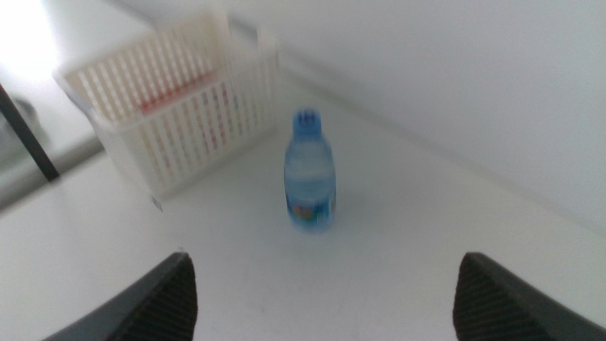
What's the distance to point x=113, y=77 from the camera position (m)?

0.642 metres.

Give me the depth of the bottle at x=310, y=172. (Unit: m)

0.491 metres.

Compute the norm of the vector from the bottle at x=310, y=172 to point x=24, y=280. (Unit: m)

0.371 metres.

